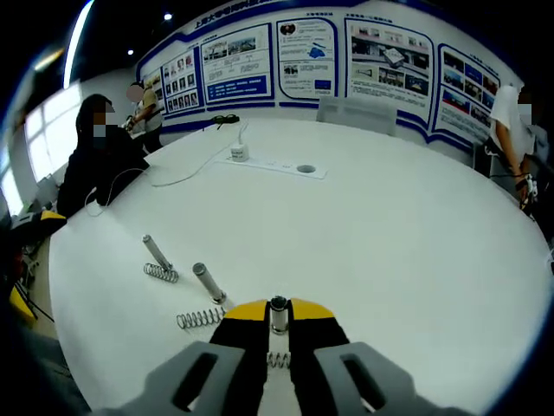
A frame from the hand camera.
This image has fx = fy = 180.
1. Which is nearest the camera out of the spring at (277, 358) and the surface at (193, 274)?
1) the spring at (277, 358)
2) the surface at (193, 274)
1
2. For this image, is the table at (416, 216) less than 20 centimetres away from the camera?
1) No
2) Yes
1
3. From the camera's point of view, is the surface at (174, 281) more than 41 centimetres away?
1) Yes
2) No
2
